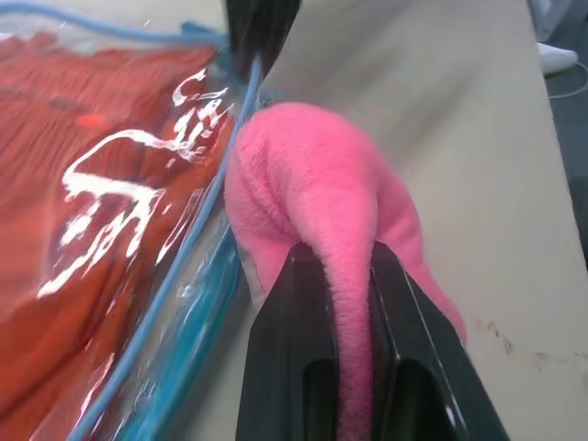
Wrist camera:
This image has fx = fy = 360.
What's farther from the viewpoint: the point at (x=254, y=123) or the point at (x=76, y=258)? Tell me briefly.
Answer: The point at (x=76, y=258) lies farther out.
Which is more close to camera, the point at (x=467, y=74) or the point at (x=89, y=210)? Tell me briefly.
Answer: I'd say the point at (x=89, y=210).
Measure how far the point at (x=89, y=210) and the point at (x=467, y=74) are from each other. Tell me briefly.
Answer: It comes to 19.5 cm.
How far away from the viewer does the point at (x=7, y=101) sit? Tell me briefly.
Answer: It's 17.2 cm away.
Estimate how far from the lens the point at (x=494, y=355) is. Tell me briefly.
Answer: It's 12.1 cm away.
